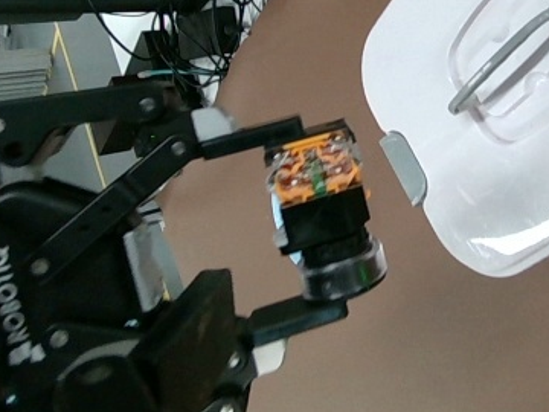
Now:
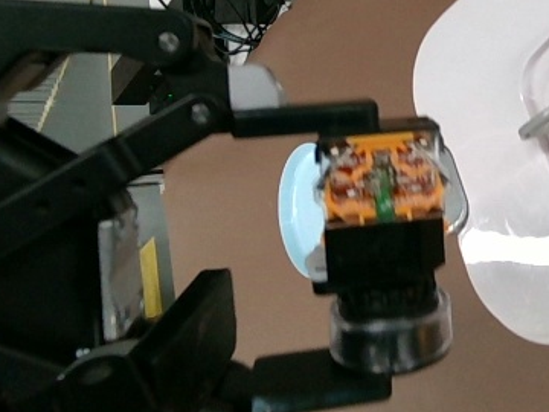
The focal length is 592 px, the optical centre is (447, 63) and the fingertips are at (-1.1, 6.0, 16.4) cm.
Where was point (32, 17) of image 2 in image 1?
[52, 105]
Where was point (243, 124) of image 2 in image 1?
[209, 149]
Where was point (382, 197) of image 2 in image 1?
[316, 181]
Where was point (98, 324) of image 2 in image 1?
[137, 301]
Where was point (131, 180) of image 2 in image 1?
[140, 202]
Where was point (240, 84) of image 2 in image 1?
[201, 123]
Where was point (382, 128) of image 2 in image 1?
[307, 134]
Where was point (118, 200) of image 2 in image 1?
[133, 218]
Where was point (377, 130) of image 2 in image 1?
[303, 136]
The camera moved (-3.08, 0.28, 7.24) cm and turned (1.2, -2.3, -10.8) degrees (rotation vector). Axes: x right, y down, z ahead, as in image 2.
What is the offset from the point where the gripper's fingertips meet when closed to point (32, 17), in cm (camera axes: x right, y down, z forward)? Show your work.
In image 1: (52, 105)
Lens distortion: small
Corrected for the turn = (52, 105) rotated by (-1.2, 2.3, 10.8) degrees = (83, 45)
Parallax in x = 83 − 32 = 51 px
Pixels from centre = 83 − 447 = -364 px
Depth = (focal length × move right − pixels from centre × move ahead) ÷ parallax = (592 × (-3.08) − (-364) × 7.24) ÷ 51 = (-1823.36 − (-2635.36)) ÷ 51 = 812 ÷ 51 = 15.9 cm
Right of the camera = (x − centre x) × depth ÷ focal length = (32 − 447) × 15.9 ÷ 592 = -11.1 cm
Down from the camera = (y − centre y) × depth ÷ focal length = (17 − 63) × 15.9 ÷ 592 = -1.2 cm
Offset = (right, down, depth) − fingertips = (-11.1, -1.2, 15.9) − (-1.1, 6.0, 16.4) = (-10.0, -7.2, -0.5) cm
Between the fingers? no
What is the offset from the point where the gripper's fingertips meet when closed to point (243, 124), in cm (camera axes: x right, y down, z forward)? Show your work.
In image 1: (209, 149)
Lens distortion: small, but the point shifts too little to triangulate reliably
Depth ≈ 17.4 cm
Right of the camera = (x − centre x) × depth ÷ focal length = (243 − 447) × 17.4 ÷ 592 = -6.0 cm
Down from the camera = (y − centre y) × depth ÷ focal length = (124 − 63) × 17.4 ÷ 592 = 1.8 cm
Offset = (right, down, depth) − fingertips = (-6.0, 1.8, 17.4) − (-1.1, 6.0, 16.4) = (-4.9, -4.2, 1.0) cm
Between the fingers? no
